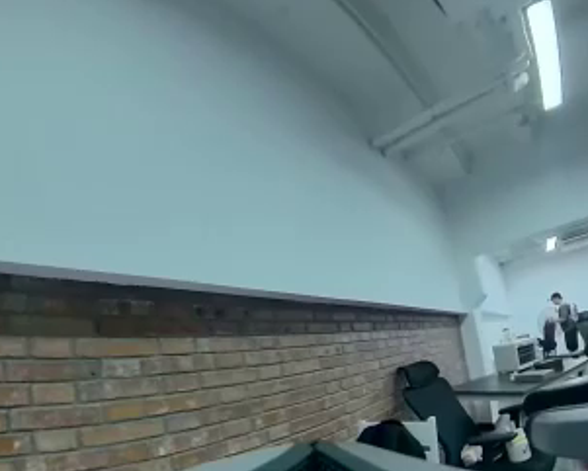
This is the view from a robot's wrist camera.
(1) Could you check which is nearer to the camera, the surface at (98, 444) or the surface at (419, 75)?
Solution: The surface at (98, 444).
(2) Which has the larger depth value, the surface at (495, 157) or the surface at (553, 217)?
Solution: The surface at (495, 157).
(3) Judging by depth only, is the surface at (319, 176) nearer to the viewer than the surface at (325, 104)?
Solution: Yes.
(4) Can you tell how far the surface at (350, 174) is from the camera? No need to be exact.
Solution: About 1.8 meters.
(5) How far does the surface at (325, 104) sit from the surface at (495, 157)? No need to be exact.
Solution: About 2.5 meters.
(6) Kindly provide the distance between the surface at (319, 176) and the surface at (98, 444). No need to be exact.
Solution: About 1.5 meters.
